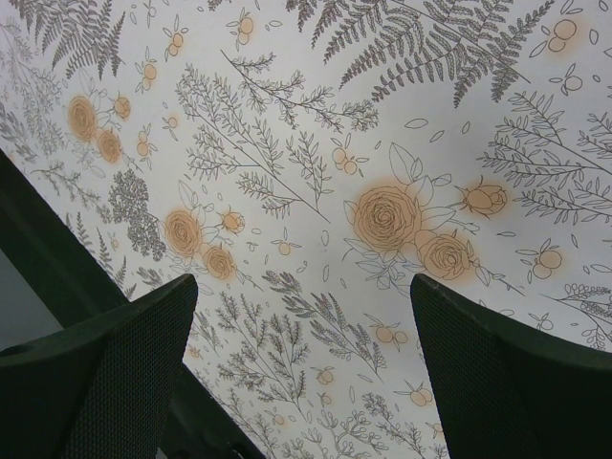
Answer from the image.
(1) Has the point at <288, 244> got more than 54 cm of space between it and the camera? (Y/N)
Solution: N
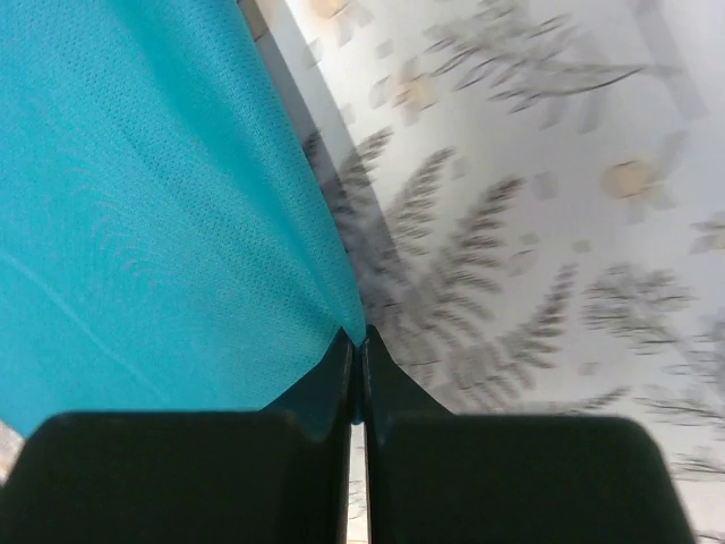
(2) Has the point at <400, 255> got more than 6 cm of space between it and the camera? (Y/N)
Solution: Y
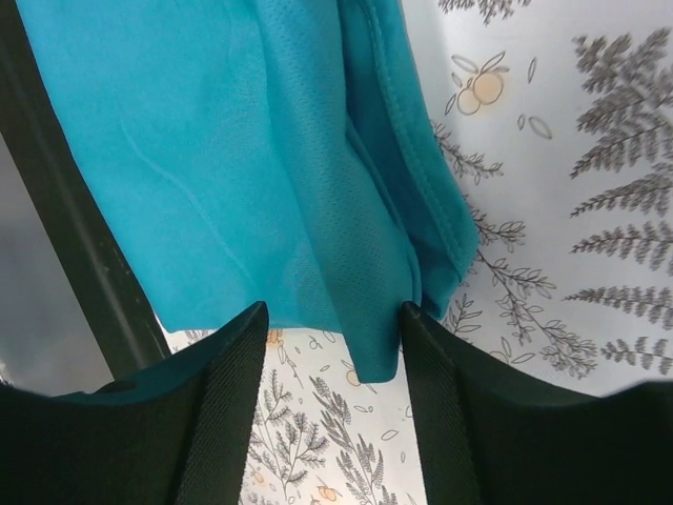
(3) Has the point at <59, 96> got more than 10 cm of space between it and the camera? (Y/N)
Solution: Y
